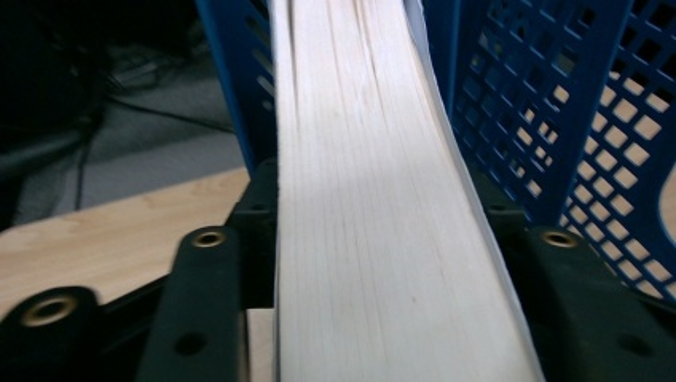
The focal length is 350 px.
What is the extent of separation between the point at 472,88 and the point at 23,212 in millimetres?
1445

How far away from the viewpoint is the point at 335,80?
4.13 inches

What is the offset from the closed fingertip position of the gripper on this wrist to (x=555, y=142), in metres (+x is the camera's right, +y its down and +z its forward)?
(0.119, -0.023, 0.088)

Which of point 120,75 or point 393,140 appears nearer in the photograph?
point 393,140

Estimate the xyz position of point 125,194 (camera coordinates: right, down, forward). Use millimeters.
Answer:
(-725, 12, 1171)

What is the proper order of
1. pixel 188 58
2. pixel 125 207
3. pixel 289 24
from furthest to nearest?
pixel 188 58
pixel 125 207
pixel 289 24

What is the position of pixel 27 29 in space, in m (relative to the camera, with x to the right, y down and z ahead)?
(-0.953, -0.499, 1.058)

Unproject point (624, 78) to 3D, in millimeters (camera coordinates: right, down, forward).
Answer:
(191, -75, 229)

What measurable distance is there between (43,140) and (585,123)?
65.65 inches

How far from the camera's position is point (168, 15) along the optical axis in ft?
4.516

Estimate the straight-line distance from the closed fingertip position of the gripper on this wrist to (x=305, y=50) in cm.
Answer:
4.4

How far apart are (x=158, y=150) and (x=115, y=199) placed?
0.242 meters

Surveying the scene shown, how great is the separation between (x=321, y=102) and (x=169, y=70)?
5.884ft

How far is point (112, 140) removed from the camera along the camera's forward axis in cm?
133.4

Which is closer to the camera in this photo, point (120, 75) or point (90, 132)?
point (90, 132)

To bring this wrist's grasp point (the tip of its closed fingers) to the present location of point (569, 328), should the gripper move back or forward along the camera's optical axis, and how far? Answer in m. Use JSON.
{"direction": "back", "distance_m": 0.055}

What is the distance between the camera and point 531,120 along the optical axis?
0.692 ft

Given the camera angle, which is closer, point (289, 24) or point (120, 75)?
point (289, 24)

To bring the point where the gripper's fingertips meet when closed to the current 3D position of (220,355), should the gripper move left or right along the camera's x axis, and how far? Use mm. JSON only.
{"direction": "left", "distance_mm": 21}

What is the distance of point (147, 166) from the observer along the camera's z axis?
1247 mm

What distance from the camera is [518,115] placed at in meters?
0.217

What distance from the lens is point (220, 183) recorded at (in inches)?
14.77

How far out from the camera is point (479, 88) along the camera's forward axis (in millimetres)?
246

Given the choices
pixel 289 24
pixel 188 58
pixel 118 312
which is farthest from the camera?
pixel 188 58

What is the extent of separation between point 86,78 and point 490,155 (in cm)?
160.6

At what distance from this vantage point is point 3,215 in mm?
1117

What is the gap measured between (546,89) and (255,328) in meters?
0.269
